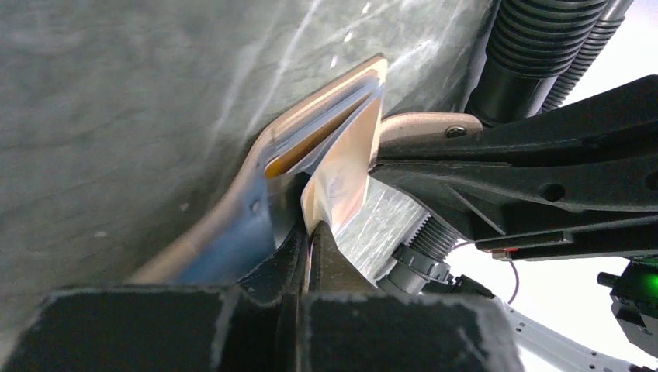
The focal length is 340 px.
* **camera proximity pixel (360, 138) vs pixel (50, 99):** pixel (50, 99)
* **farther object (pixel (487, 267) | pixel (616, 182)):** pixel (487, 267)
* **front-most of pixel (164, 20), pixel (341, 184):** pixel (164, 20)
